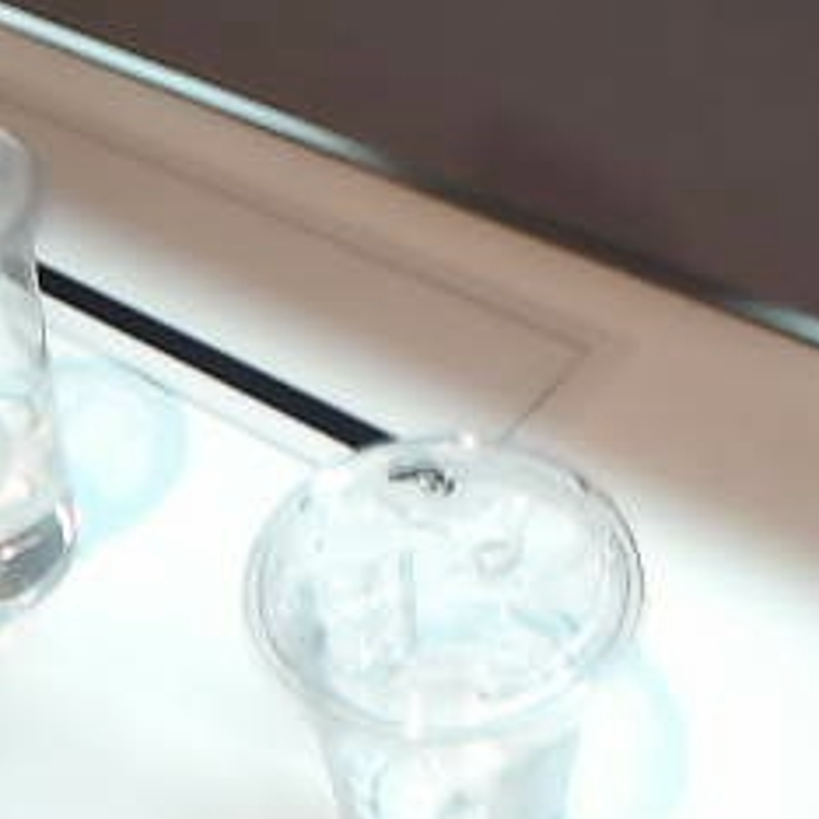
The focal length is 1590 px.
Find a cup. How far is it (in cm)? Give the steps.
Position in the image: (446, 586)
Edges: (247, 585), (583, 706)
Span in the image = sqrt((583 - 247)**2 + (706 - 585)**2) = 357 px
True span ~ 8.4 cm
Depth = focal length * true span / span in the image = 1590 * 8.4 / 357 = 37.4 cm
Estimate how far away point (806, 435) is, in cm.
56.2
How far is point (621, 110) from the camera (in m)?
0.574
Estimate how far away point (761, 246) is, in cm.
57.3
